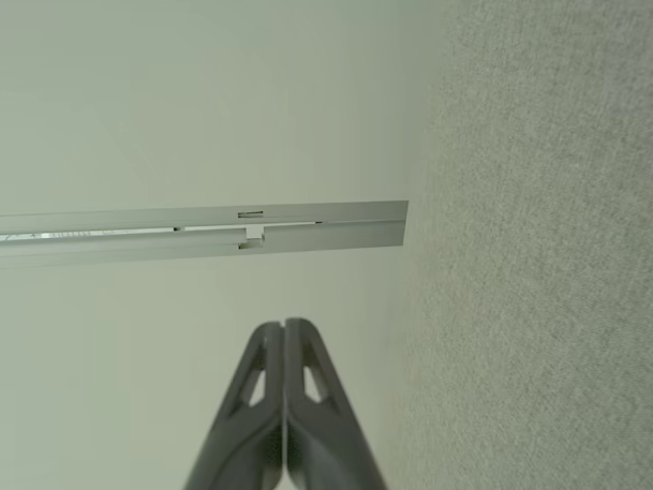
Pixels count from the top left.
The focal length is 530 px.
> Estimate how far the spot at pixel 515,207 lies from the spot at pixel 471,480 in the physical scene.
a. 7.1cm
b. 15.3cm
b
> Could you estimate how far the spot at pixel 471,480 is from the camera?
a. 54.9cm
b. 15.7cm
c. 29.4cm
c
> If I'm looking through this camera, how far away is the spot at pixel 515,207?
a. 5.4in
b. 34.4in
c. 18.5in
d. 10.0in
d
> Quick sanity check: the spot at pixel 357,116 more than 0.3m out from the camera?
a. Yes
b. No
a
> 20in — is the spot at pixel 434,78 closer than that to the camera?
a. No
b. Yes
b
